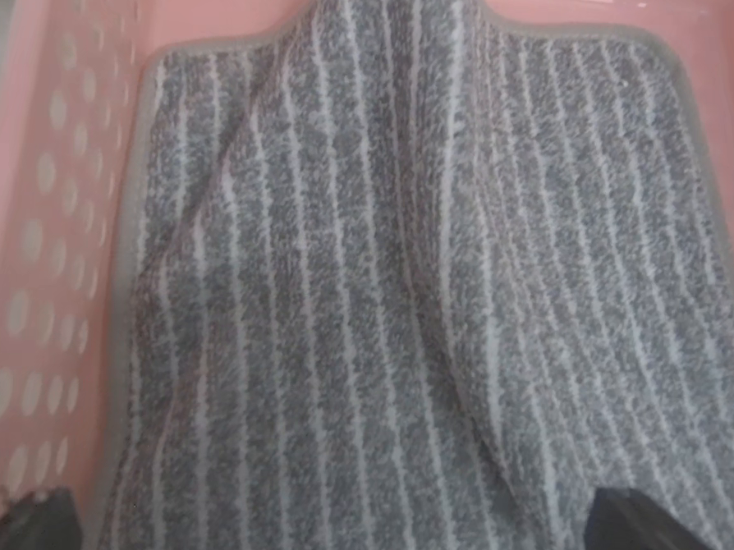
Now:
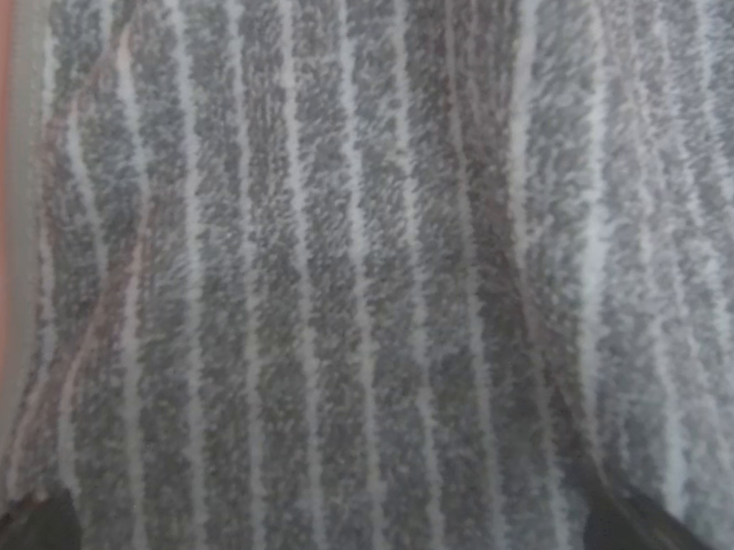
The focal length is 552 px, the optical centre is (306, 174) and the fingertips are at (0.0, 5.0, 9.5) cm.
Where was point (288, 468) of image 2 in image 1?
[307, 511]
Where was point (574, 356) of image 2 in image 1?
[486, 409]
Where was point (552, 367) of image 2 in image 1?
[476, 422]
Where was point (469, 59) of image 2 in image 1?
[413, 233]
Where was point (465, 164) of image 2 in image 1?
[414, 296]
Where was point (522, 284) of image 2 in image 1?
[453, 369]
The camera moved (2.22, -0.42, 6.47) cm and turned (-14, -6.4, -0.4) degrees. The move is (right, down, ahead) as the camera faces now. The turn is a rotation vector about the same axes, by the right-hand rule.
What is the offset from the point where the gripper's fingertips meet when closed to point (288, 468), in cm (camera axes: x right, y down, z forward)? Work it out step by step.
Match in image 1: (307, 511)
Lens distortion: small, but non-square pixels can throw off triangulation
Estimated depth ≈ 11.0 cm
Right of the camera ≈ -0.4 cm
Down from the camera ≈ 5.5 cm
Offset = (right, down, depth) − fingertips = (-0.4, 5.5, 11.0) − (0.0, 5.0, 9.5) = (-0.4, 0.5, 1.5) cm
Between the fingers? maybe
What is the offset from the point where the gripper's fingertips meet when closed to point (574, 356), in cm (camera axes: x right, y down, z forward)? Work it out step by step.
Match in image 1: (486, 409)
Lens distortion: small, but non-square pixels can throw off triangulation
Estimated depth ≈ 9.6 cm
Right of the camera ≈ 4.6 cm
Down from the camera ≈ 2.9 cm
Offset = (right, down, depth) − fingertips = (4.6, 2.9, 9.6) − (0.0, 5.0, 9.5) = (4.6, -2.1, 0.1) cm
Between the fingers? no
